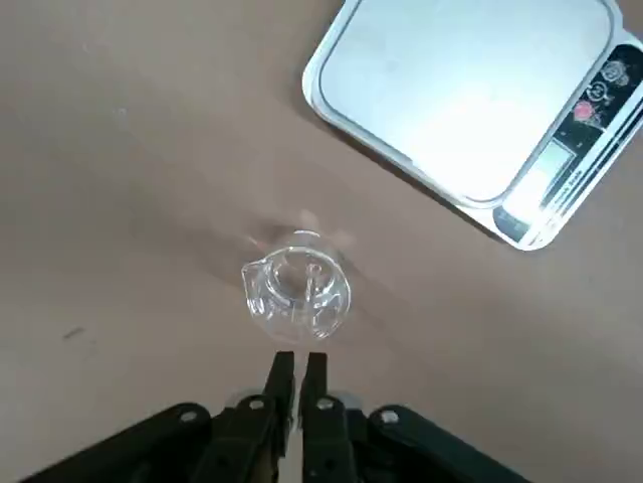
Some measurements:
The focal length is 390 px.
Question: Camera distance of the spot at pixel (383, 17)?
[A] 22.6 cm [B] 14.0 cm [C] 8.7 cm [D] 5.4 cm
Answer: [A] 22.6 cm

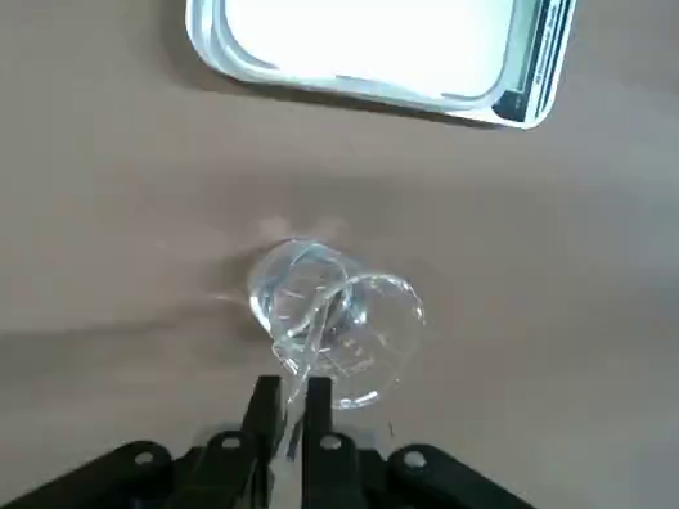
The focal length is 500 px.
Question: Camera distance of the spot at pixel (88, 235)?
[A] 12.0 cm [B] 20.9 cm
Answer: [B] 20.9 cm

